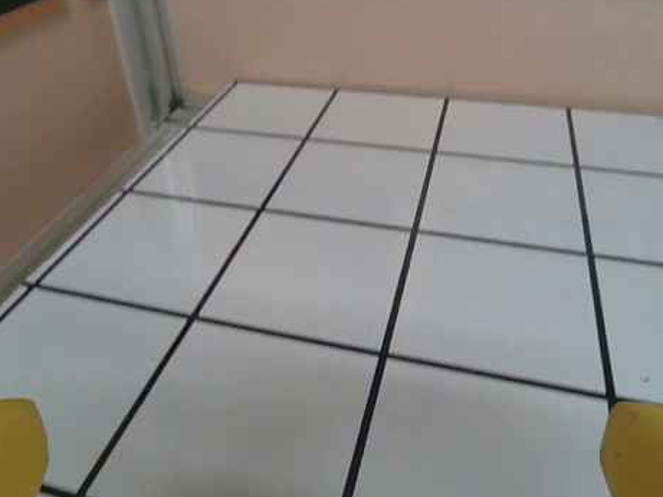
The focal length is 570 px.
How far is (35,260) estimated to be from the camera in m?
0.337

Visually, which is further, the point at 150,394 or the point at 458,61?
the point at 458,61

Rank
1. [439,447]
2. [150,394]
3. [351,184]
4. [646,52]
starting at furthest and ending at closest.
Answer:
[646,52]
[351,184]
[150,394]
[439,447]

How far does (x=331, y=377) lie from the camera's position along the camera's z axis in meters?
0.262

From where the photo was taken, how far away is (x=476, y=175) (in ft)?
1.295

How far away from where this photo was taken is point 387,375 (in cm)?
26.2

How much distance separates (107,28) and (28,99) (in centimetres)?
11.7

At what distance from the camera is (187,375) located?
264 mm

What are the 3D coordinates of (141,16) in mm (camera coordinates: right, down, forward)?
(-170, -209, 495)

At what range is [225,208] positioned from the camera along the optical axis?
37.1cm

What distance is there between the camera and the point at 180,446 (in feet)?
0.771

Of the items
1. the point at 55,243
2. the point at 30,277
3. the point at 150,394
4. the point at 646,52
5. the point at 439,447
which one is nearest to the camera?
the point at 439,447

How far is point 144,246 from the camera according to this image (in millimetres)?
342

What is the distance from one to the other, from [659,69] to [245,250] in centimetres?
35.7

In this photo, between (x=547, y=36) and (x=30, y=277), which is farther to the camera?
(x=547, y=36)

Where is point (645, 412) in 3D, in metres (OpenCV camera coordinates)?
(0.047, 0.025, 0.087)

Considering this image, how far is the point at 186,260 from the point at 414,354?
0.143 metres

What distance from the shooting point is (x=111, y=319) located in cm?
29.3

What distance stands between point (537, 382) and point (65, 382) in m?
0.214

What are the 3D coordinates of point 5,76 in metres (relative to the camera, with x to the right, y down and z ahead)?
(-0.224, -0.118, 0.376)

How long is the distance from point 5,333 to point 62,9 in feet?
0.886

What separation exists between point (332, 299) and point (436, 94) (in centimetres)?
27.4
